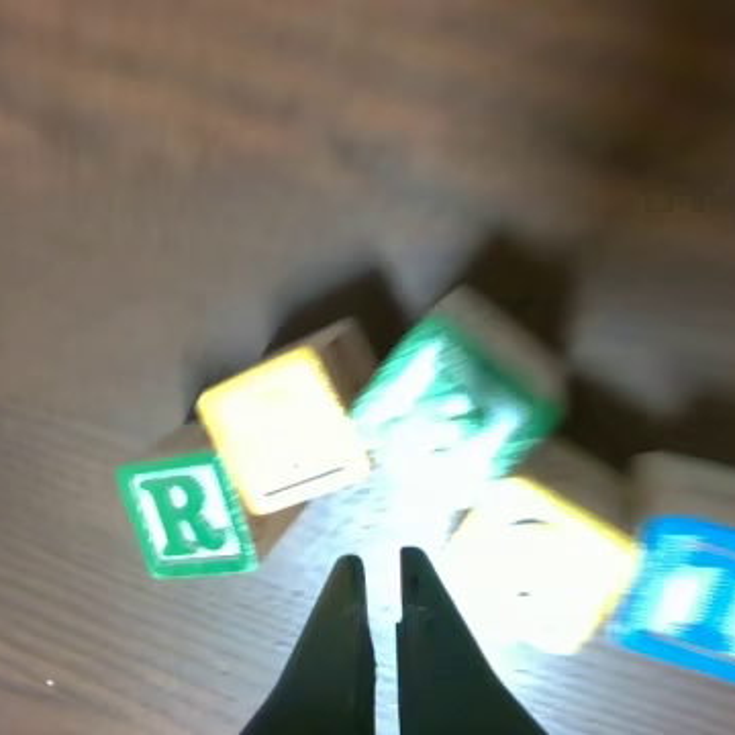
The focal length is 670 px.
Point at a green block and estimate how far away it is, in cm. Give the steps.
Pixel: (180, 499)
Edge pixels: (169, 459), (205, 573)
Apparent span = sqrt((205 - 169)^2 + (573 - 459)^2) = 120 px
Physical span ≈ 2.8 cm
Distance from the camera = focal length * physical span / apparent span = 670 * 2.8 / 120 = 15.6 cm
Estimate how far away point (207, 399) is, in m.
0.141
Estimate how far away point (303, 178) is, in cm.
15.4
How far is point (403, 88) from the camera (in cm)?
14.2
